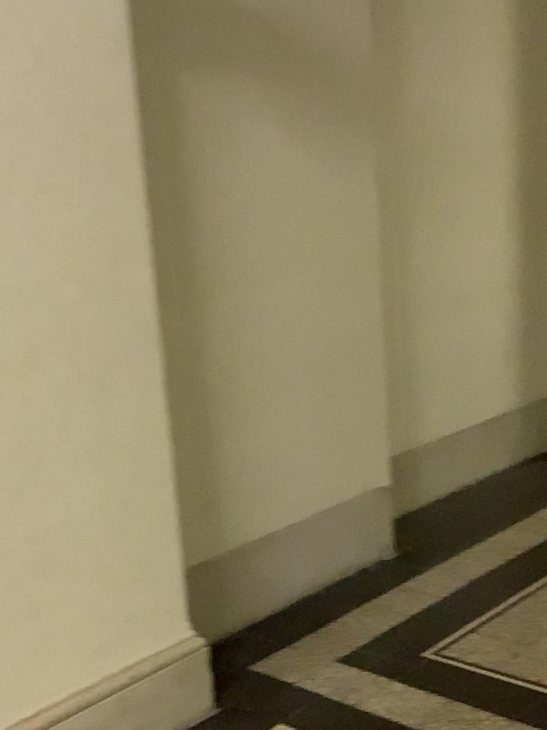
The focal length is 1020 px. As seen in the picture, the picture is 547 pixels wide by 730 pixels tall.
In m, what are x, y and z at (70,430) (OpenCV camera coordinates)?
(-0.52, 0.17, 2.62)

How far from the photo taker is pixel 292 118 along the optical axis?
367 cm

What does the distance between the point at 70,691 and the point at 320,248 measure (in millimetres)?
1887

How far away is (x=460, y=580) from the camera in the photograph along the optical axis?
3883mm

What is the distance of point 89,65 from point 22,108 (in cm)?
24

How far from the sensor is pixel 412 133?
4.67 m

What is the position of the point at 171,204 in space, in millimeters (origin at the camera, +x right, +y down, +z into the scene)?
(-324, -505, 3290)

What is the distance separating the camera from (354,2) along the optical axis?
3895 millimetres

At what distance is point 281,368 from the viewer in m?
3.71

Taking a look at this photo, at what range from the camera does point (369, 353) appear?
13.2 feet

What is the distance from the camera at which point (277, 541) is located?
373 centimetres

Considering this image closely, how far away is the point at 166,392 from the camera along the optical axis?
3311mm

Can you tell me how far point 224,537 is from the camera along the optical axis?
3.53m

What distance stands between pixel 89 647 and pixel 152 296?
3.28ft

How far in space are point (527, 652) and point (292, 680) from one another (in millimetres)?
763

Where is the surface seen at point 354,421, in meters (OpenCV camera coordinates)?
(0.32, 0.22, 4.02)
